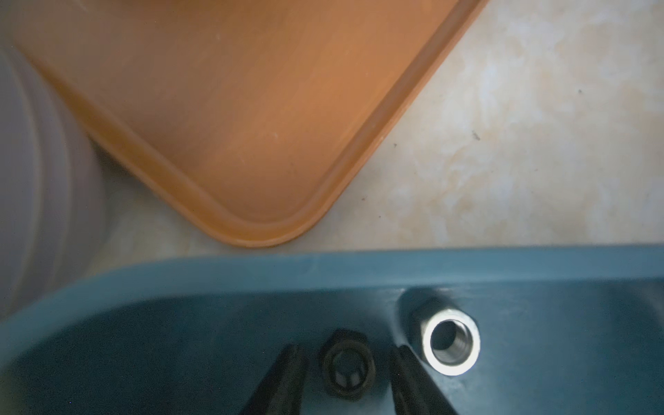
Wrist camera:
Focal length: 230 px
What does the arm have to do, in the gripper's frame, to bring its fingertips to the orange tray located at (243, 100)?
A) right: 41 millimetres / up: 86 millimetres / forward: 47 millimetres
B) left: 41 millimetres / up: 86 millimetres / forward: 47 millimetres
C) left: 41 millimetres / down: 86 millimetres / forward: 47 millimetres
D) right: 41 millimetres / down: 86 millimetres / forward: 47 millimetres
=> B) left: 41 millimetres / up: 86 millimetres / forward: 47 millimetres
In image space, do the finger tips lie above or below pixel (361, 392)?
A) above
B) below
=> A) above
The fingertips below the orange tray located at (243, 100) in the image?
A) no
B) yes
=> B) yes
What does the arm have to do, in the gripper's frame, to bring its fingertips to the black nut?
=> right: 3 millimetres / down: 2 millimetres / back: 3 millimetres
